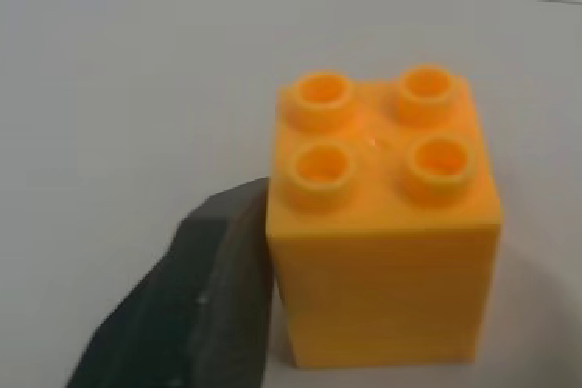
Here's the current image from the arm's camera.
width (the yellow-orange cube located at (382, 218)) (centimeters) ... 3.1
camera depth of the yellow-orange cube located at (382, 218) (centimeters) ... 8.1
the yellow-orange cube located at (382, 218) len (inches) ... 1.9
